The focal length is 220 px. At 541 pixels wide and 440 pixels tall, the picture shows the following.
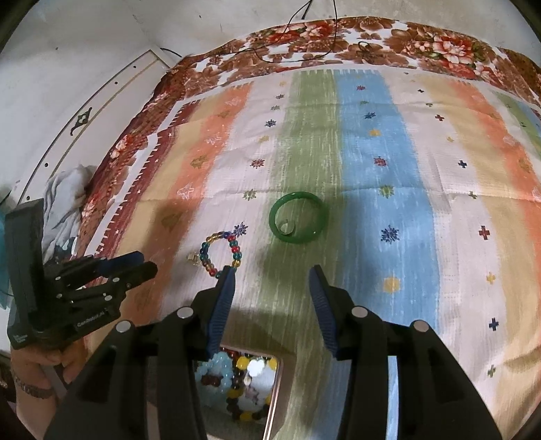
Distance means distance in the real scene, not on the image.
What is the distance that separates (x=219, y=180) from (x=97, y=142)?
73.3cm

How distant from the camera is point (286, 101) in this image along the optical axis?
1.380ft

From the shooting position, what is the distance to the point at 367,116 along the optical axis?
328 millimetres

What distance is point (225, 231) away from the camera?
0.963 ft

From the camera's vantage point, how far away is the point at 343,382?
0.512 feet

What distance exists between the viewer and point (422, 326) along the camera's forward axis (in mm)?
62

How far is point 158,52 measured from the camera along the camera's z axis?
791 millimetres

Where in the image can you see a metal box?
(273,395)

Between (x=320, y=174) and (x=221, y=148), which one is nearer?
(x=320, y=174)

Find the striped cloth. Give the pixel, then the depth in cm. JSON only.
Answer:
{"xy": [395, 168], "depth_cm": 25.9}

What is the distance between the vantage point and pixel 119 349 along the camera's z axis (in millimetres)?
52

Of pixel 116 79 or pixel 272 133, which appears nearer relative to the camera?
pixel 272 133

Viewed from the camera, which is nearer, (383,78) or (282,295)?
(282,295)

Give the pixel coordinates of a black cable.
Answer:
(336, 18)

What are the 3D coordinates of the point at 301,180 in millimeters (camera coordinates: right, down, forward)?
(44, -56, 299)

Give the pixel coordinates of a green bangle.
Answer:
[296, 216]

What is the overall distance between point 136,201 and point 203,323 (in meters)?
0.44

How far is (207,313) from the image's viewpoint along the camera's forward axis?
0.08 m

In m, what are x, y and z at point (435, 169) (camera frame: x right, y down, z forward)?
(0.237, -0.073, 0.235)

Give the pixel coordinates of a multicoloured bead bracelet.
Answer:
[221, 251]

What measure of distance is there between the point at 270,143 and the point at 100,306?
0.34m

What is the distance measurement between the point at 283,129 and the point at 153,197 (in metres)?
0.29
